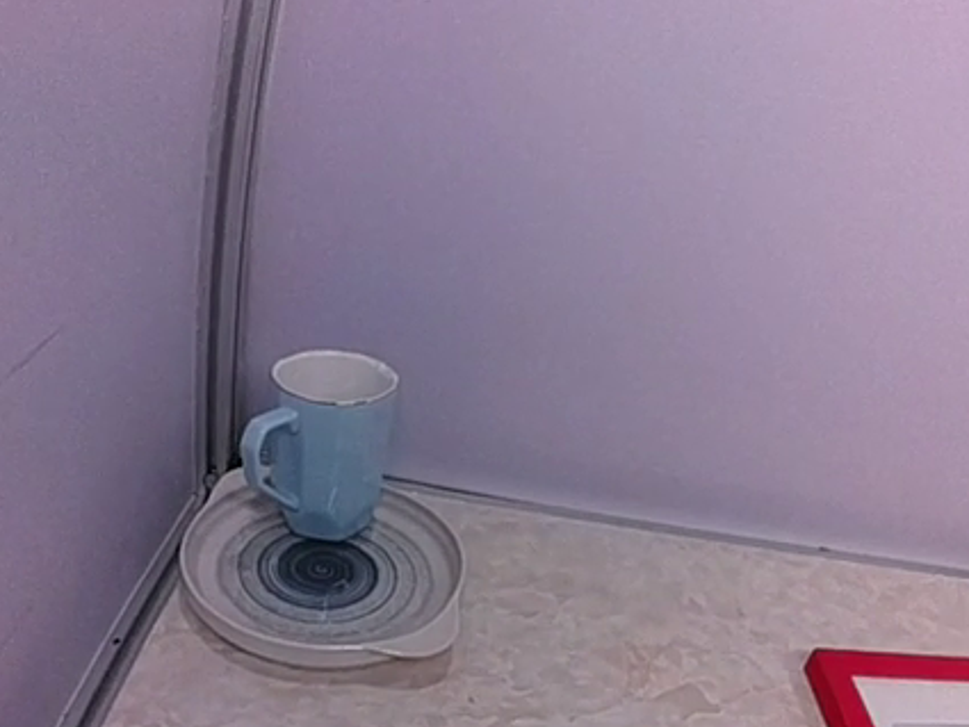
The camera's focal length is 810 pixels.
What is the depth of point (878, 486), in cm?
68.5
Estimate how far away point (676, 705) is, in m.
0.480
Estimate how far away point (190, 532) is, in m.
0.478
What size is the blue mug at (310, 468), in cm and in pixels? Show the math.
Physical size: about 12.4 cm
Endpoints: (301, 537), (328, 352)
Size in pixels = sqrt((328 - 301)^2 + (537 - 352)^2) = 187 px
